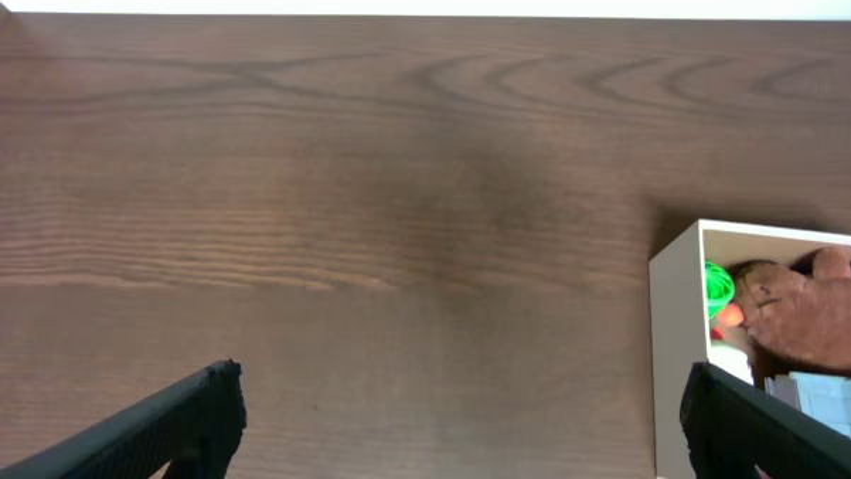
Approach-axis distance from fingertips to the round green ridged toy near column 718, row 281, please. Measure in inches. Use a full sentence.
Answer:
In the pointing direction, the distance still to close between the jaws and the round green ridged toy near column 718, row 281 is 9.8 inches.
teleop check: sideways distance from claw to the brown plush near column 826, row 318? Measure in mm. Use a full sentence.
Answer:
To line the gripper up with the brown plush near column 826, row 318, it needs to move 282 millimetres right.
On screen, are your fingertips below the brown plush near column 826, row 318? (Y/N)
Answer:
Y.
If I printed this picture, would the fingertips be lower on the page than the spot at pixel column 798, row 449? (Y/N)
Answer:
N.
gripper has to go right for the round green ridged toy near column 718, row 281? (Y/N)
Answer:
Y.
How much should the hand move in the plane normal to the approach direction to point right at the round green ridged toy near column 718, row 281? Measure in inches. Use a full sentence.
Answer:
To center the round green ridged toy near column 718, row 281 on the tool axis, the gripper moves 8.6 inches right and 5.4 inches down.
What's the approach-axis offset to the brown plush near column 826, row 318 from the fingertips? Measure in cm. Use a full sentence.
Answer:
The brown plush near column 826, row 318 lies ahead of the gripper tips, along the gripper axis, by 21.0 centimetres.
